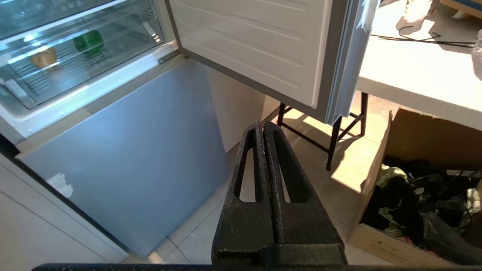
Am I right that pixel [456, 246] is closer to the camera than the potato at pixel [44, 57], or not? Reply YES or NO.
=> NO
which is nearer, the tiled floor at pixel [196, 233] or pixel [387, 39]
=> Pixel [387, 39] is in front.
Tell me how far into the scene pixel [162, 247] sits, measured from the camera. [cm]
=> I'd say 118.4 cm.
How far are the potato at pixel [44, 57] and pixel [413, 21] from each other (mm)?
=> Close to 1024 mm.
